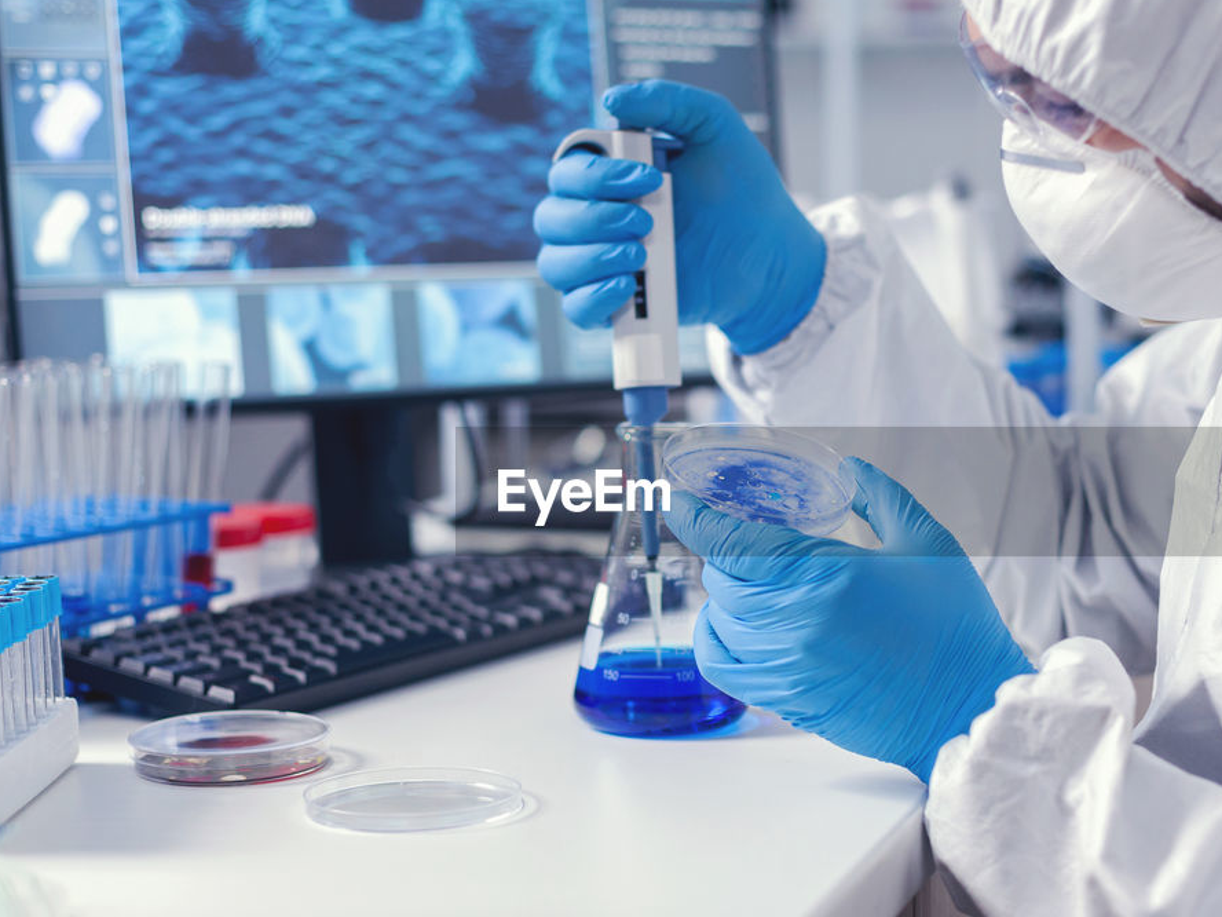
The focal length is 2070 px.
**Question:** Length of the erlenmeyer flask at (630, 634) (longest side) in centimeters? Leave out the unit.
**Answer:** 14.6

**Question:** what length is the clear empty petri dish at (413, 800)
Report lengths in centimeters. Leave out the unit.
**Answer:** 9.2

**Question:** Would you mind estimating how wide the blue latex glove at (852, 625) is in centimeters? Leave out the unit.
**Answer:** 11.1

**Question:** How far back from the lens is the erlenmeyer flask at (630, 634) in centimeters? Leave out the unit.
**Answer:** 98.7

